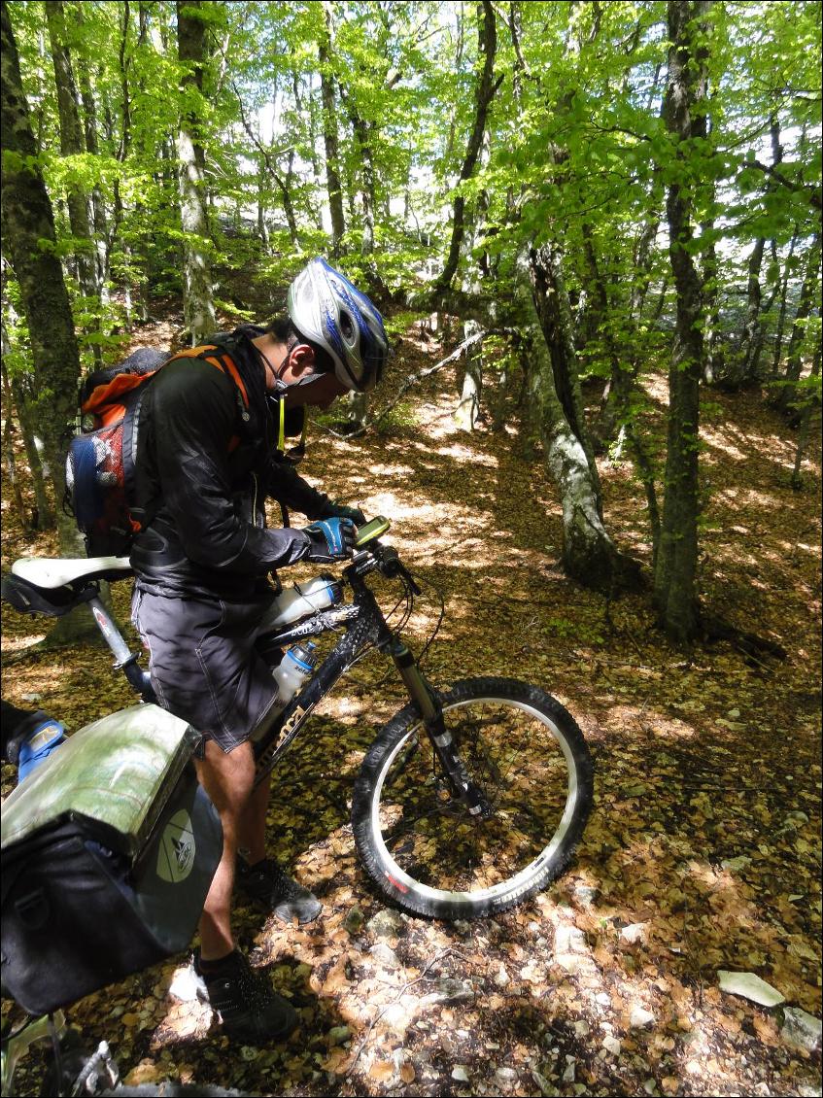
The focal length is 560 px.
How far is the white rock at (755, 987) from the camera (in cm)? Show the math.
Edges: (717, 974), (785, 1000)
True size ~ 31.9 cm
Apparent size = sqrt((785 - 717)**2 + (1000 - 974)**2) = 73 px
Distance from the camera = focal length * true size / apparent size = 560 * 31.9 / 73 = 244.7 cm
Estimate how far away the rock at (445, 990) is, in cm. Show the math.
Edges: (422, 997), (474, 997)
True size ~ 23.0 cm
Apparent size = 474 - 422 = 52 px
Distance from the camera = focal length * true size / apparent size = 560 * 23.0 / 52 = 247.7 cm
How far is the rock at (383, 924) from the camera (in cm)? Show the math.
Edges: (366, 923), (405, 923)
True size ~ 19.3 cm
Apparent size = 405 - 366 = 39 px
Distance from the camera = focal length * true size / apparent size = 560 * 19.3 / 39 = 277.1 cm
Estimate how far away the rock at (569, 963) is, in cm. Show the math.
Edges: (554, 957), (586, 958)
True size ~ 14.7 cm
Apparent size = sqrt((586 - 554)**2 + (958 - 957)**2) = 32 px
Distance from the camera = focal length * true size / apparent size = 560 * 14.7 / 32 = 257.2 cm
